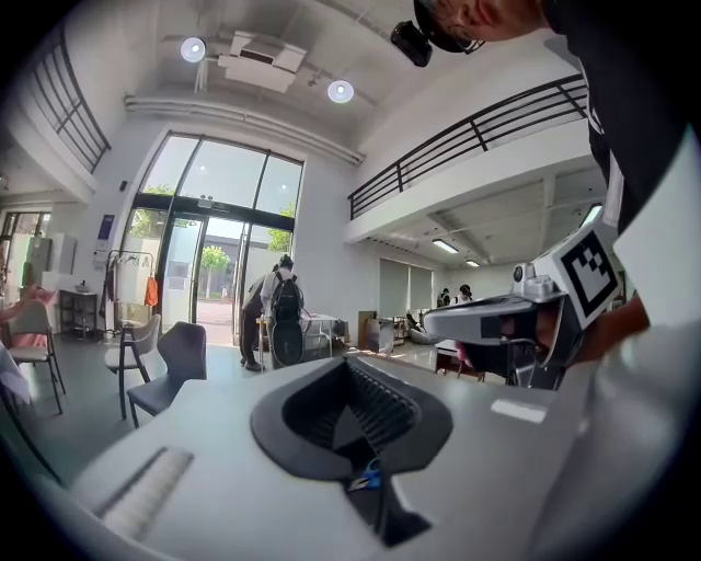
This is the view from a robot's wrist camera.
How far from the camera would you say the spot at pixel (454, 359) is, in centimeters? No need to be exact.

about 188 cm

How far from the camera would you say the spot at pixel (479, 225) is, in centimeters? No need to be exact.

about 275 cm

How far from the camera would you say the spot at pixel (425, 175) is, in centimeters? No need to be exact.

about 239 cm

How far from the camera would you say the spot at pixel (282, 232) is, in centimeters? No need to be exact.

about 349 cm

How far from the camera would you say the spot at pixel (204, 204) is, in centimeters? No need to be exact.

about 246 cm

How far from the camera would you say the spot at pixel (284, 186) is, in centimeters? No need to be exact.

about 354 cm

